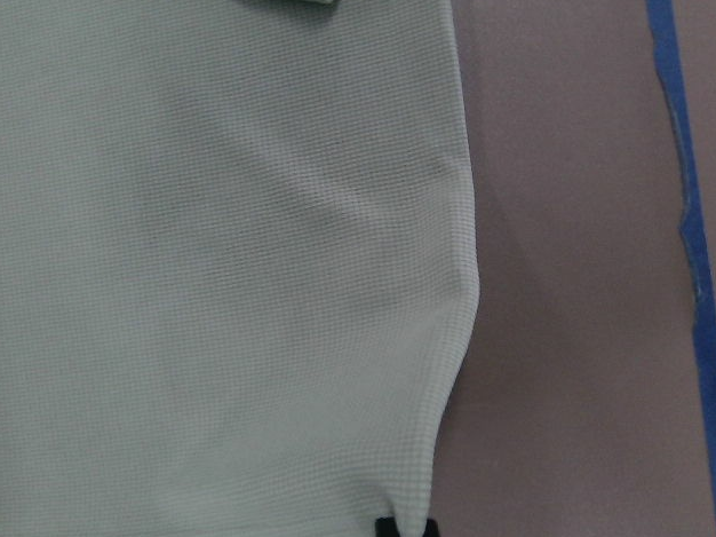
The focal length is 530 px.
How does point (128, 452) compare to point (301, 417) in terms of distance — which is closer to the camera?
point (301, 417)

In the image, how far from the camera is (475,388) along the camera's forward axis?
0.719ft

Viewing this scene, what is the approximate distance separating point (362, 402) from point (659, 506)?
128mm

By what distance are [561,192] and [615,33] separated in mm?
68

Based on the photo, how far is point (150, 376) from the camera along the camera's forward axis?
232 mm

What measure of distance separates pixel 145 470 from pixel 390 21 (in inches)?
8.65

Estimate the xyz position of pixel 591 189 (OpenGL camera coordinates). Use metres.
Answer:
(0.095, 0.032, -0.214)

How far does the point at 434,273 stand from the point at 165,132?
13.2 centimetres

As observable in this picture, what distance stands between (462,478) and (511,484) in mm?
20

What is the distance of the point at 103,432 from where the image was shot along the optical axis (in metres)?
0.234

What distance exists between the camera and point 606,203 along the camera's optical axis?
21.3 centimetres

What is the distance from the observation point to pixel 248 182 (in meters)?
0.230

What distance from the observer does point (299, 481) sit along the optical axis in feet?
0.624

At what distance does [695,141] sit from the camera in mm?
209

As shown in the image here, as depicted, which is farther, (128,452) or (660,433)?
(128,452)

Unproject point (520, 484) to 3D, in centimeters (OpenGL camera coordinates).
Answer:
(6.7, -8.9, -21.7)

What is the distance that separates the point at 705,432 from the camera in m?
0.208

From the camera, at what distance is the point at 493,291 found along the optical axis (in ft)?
0.716

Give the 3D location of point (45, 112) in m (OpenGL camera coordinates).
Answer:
(-0.141, 0.070, -0.239)

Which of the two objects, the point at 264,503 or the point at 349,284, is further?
the point at 349,284

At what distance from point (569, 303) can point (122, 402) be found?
0.195 metres
